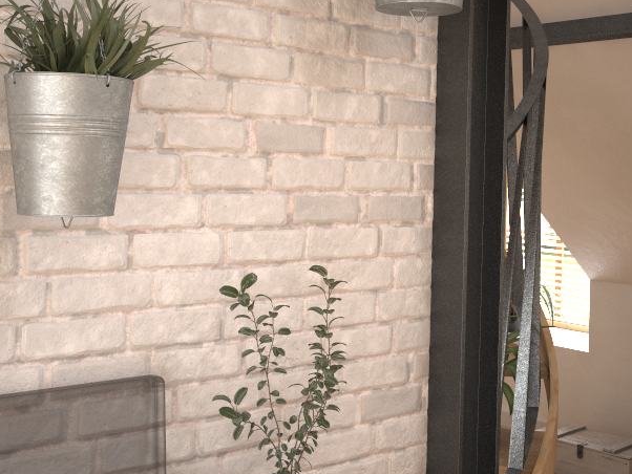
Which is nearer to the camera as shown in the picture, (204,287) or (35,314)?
(35,314)

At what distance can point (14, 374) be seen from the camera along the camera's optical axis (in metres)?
1.53

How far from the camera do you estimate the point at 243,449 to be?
72.3 inches

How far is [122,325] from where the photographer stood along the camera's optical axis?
1645mm

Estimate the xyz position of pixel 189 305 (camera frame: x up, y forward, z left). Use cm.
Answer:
(-13, 173, 23)

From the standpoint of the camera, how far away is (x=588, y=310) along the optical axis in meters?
6.69

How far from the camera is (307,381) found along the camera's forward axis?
6.31 feet

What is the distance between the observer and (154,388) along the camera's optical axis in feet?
5.52

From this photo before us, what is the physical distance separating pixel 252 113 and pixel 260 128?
34 millimetres

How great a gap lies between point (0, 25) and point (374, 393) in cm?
109

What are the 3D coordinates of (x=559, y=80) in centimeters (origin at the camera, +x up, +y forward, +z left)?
(77, 451, -119)

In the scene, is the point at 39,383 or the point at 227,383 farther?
the point at 227,383

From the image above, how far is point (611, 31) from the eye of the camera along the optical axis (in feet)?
12.8

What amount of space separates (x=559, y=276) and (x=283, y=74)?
554 cm

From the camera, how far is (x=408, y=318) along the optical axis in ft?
6.89

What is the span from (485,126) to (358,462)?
81 cm

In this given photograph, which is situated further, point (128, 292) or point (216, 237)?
point (216, 237)

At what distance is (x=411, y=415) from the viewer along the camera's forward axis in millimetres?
2129

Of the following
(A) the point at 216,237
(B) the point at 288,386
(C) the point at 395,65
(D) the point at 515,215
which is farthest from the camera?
(D) the point at 515,215

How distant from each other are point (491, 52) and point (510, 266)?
74cm

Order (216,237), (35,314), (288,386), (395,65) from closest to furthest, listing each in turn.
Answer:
(35,314) → (216,237) → (288,386) → (395,65)

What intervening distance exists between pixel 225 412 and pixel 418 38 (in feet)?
3.07

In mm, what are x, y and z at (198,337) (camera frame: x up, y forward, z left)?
(-185, 1749, 218)
